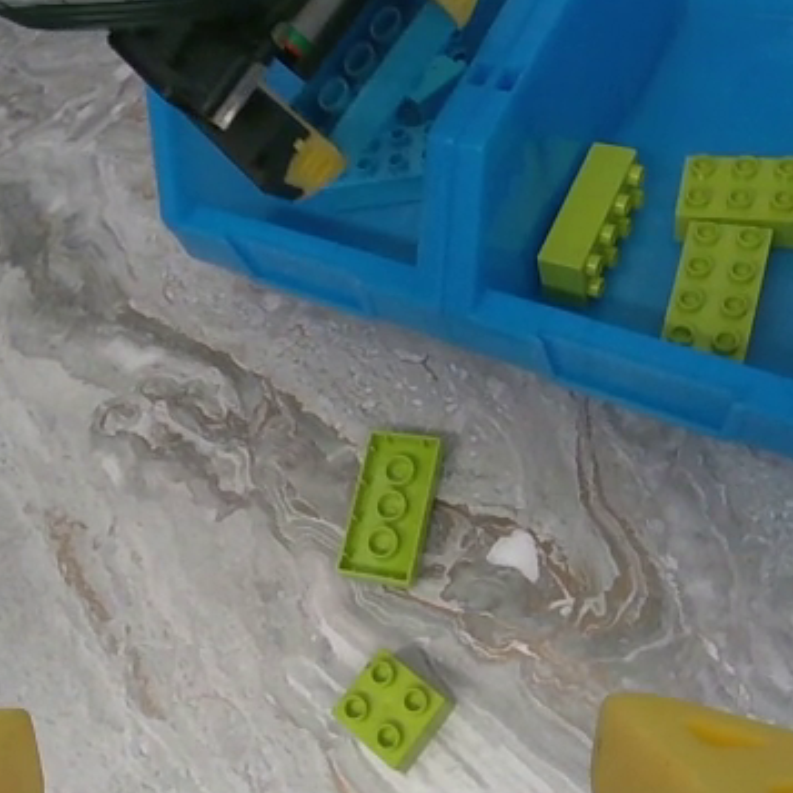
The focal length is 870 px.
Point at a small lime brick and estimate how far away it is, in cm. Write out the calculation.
Location: (394, 707)
Endpoints: (354, 682), (429, 738)
Size in the image = √((429 - 354)² + (738 - 682)²) = 94 px
Real size ≈ 3.3 cm
Distance = focal length × real size / size in the image = 870 × 3.3 / 94 = 30.5 cm
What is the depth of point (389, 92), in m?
0.319
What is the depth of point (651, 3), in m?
0.382
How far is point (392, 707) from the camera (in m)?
0.318
